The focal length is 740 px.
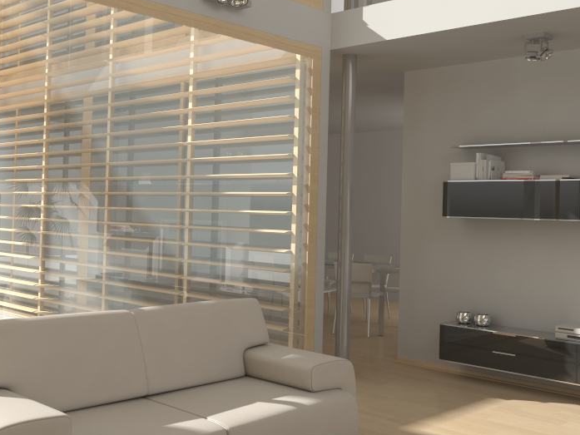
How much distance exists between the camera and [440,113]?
21.4 ft

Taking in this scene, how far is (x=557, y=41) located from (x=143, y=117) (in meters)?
3.09

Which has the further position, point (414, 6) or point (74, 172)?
point (414, 6)

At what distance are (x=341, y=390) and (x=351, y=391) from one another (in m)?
0.13

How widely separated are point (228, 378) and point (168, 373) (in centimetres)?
40

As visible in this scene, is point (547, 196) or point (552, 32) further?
point (547, 196)

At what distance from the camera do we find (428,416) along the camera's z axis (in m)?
5.01

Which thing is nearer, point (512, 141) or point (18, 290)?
point (18, 290)

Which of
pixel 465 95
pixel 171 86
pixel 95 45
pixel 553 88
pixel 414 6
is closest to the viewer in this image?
pixel 95 45

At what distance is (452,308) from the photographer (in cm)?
643

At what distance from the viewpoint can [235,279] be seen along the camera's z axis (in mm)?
5354

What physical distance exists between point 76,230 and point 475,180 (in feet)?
10.4

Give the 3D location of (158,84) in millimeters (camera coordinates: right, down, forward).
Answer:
(-855, -869, 4841)

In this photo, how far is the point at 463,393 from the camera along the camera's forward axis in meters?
5.64

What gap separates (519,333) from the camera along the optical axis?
571 cm

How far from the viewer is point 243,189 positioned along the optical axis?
5.38 m

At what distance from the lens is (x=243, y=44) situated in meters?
5.35

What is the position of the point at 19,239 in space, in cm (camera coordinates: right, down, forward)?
(-151, 12, 422)

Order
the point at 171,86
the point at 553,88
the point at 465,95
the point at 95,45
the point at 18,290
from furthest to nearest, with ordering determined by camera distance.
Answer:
the point at 465,95 > the point at 553,88 > the point at 171,86 > the point at 95,45 > the point at 18,290

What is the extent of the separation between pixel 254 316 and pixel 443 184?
2.51m

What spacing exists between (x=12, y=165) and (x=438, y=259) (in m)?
3.77

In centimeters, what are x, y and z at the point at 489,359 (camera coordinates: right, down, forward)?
(159, 113, 583)

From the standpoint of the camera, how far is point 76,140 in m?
4.44
